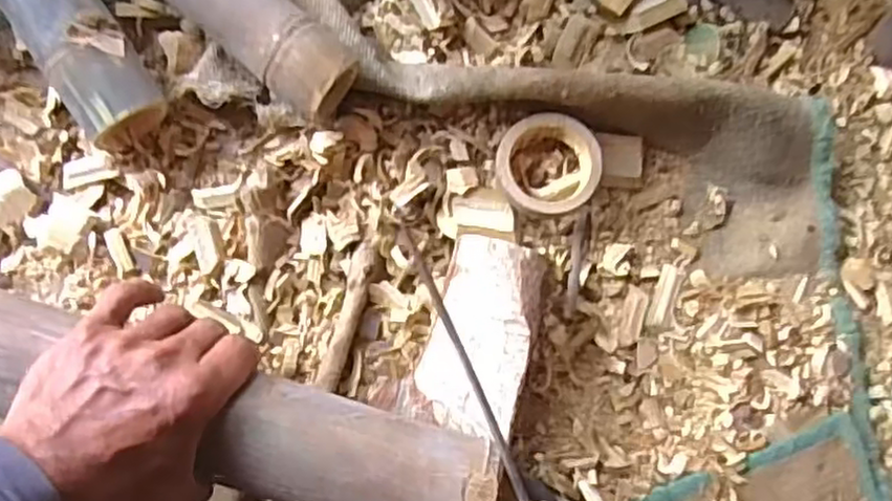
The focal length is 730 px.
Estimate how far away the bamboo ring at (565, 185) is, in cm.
53.5
